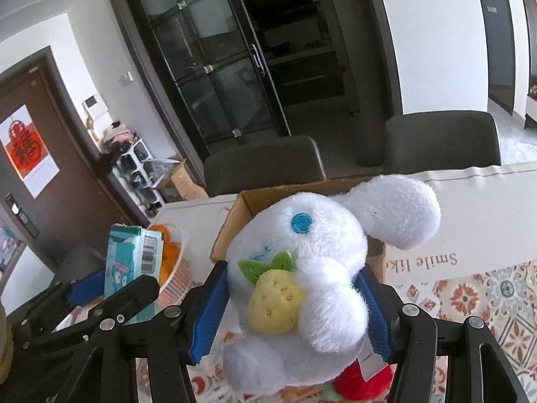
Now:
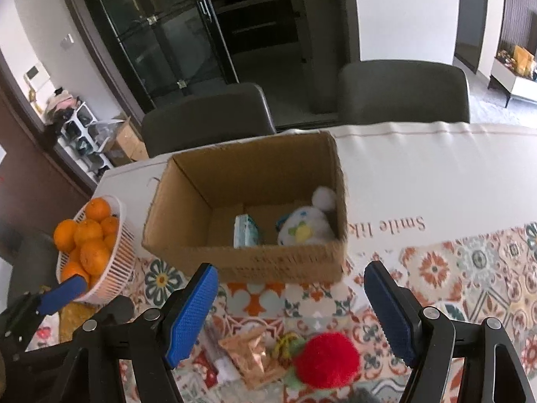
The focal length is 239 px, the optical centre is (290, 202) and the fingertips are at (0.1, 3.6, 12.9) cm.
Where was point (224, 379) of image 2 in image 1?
[262, 393]
